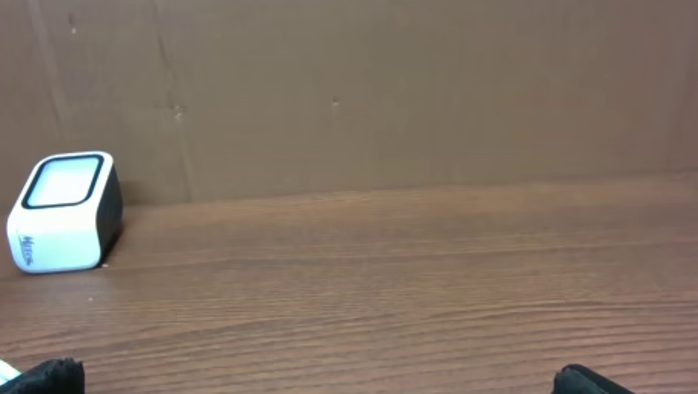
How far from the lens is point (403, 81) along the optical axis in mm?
590

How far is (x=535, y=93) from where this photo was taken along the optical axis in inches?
23.88

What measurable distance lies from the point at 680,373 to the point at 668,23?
0.42m

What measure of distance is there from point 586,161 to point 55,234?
2.056 ft

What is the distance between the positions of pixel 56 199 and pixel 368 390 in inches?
14.53

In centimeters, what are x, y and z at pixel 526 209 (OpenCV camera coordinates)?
(20.0, 1.5, 57.1)

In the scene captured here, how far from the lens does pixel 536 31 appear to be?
1.890 feet

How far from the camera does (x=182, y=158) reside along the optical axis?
0.61 meters

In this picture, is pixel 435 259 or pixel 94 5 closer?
pixel 435 259

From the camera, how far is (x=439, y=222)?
1.809ft

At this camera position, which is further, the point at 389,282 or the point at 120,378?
the point at 389,282

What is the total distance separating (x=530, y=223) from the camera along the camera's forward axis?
54.0cm

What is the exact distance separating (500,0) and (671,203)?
297 mm

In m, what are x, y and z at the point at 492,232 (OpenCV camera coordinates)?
(0.150, 0.038, 0.525)

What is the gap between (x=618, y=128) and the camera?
0.63 m

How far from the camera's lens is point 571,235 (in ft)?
1.68

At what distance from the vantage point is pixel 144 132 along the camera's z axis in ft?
1.96

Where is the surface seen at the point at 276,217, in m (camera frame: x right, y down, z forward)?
(-0.087, 0.024, 0.580)

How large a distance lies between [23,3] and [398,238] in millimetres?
489

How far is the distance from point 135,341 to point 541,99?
1.705 feet

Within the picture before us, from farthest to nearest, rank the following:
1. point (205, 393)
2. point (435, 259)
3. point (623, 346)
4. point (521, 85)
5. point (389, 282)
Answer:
point (521, 85)
point (435, 259)
point (389, 282)
point (623, 346)
point (205, 393)

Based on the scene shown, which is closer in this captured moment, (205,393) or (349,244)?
(205,393)

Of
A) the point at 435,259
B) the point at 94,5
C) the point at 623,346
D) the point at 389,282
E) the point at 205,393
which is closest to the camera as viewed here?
the point at 205,393
